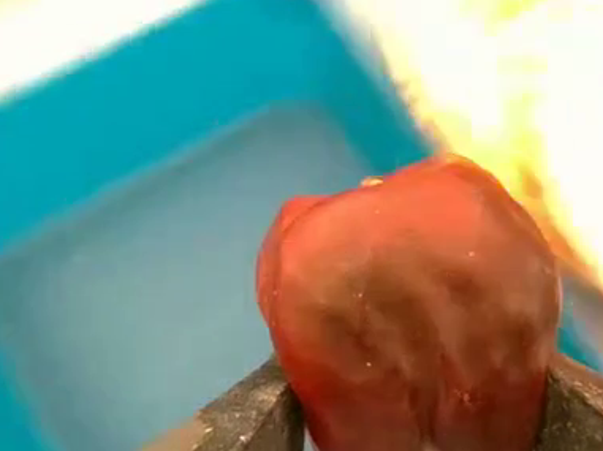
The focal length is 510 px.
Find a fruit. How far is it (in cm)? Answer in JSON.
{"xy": [410, 282], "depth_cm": 7.7}
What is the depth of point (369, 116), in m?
0.197
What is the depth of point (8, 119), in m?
0.166
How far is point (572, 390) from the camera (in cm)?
8.5
